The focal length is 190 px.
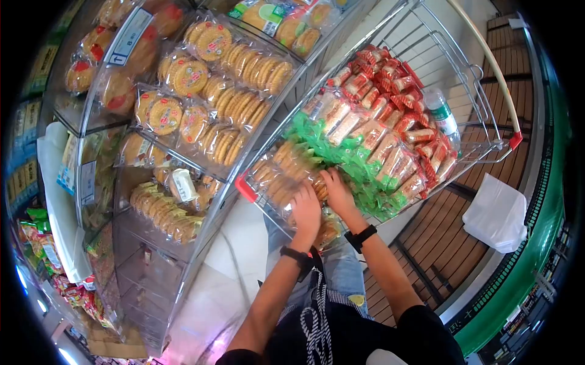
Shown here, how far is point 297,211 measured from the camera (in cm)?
47.2

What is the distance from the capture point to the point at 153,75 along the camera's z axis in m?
0.280

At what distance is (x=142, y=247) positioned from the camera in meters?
0.645

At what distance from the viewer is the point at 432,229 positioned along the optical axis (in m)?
1.005

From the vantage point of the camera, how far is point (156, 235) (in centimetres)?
47.0

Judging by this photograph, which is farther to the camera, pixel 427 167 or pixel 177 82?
pixel 427 167

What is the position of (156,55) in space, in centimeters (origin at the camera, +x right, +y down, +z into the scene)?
(-29.2, -28.3, 24.9)

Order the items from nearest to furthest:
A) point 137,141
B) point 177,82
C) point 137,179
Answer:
point 177,82 → point 137,141 → point 137,179

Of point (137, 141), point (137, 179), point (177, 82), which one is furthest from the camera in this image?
point (137, 179)

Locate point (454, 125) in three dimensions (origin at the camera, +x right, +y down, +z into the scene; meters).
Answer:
(0.456, -0.172, 0.354)

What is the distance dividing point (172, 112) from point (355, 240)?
0.523 meters

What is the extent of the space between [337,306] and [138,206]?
644 millimetres

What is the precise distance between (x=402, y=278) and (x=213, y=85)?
0.589 m

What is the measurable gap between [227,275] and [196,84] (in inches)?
63.34

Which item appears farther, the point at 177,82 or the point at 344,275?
the point at 344,275

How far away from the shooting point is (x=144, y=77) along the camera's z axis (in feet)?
0.884

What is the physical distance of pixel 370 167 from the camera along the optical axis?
36.4 centimetres

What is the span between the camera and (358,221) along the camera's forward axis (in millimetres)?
422

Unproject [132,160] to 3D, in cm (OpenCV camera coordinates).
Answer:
(-40.3, -6.7, 34.4)

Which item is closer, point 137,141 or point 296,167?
point 137,141

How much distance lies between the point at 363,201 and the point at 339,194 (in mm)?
109

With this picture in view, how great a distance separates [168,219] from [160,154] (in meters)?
0.187

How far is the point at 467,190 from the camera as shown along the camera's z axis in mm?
888
